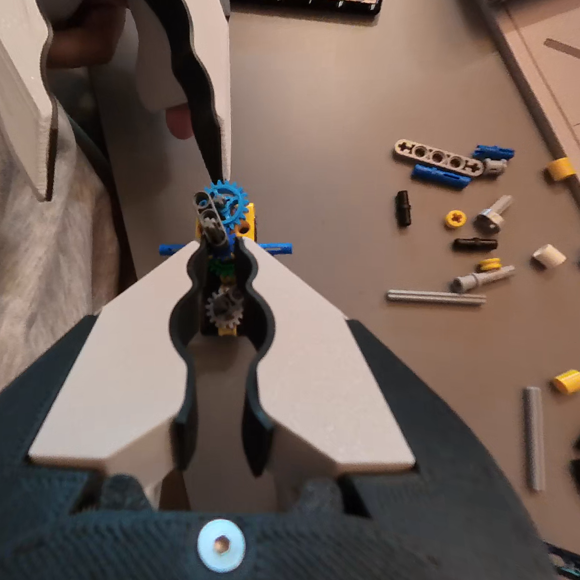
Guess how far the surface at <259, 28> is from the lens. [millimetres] 204 mm
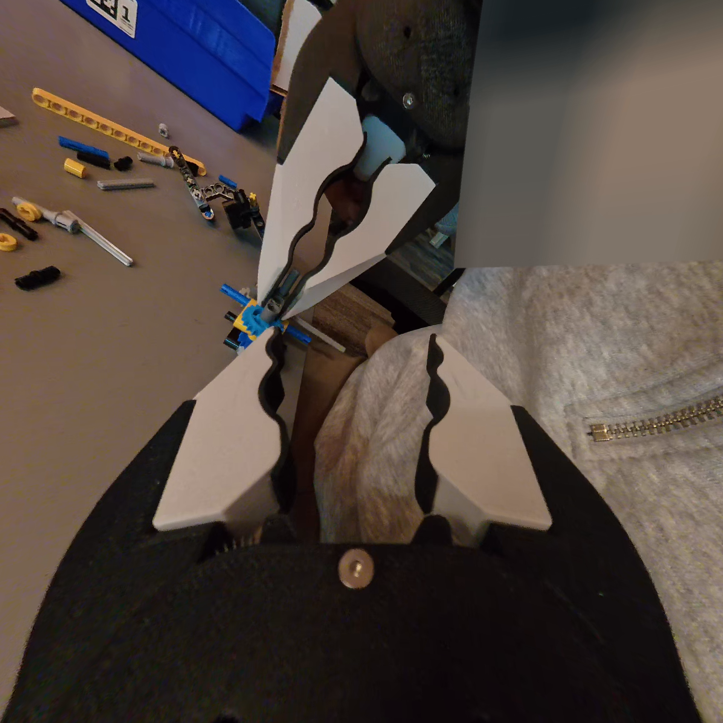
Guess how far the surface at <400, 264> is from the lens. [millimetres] 2415 mm
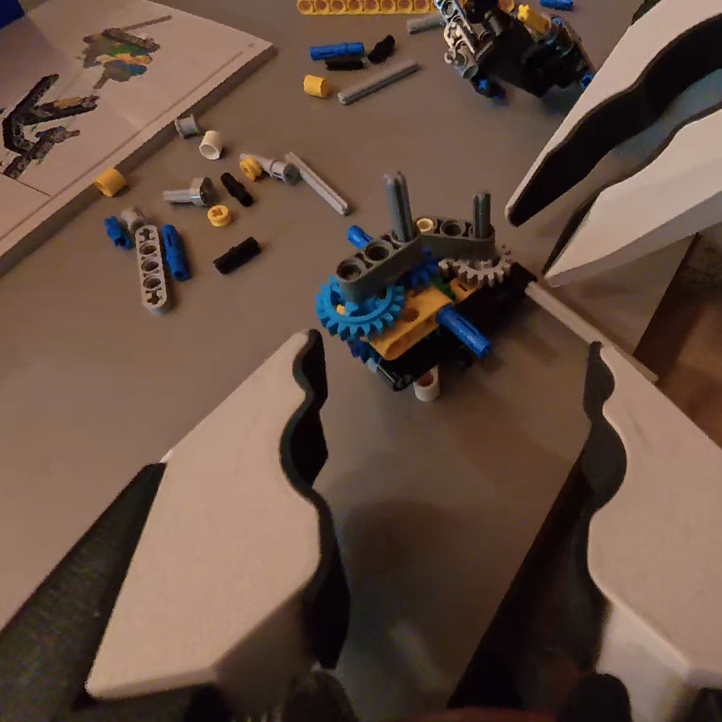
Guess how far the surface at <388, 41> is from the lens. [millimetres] 257 mm
